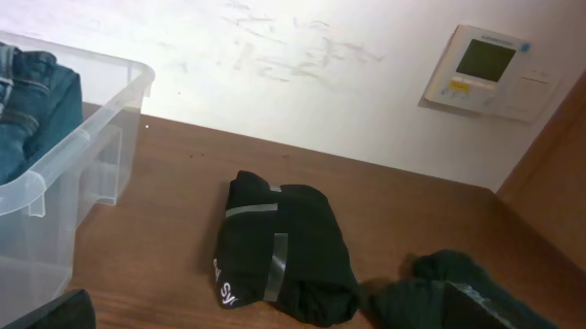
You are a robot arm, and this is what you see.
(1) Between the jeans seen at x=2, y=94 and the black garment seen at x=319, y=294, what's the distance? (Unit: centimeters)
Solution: 30.1 cm
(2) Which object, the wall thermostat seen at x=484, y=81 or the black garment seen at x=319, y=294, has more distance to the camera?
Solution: The wall thermostat
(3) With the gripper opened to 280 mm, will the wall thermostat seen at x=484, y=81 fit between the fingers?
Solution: Yep
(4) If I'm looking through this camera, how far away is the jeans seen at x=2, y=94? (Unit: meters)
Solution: 0.257 m
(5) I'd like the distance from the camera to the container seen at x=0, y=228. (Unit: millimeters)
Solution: 178 mm
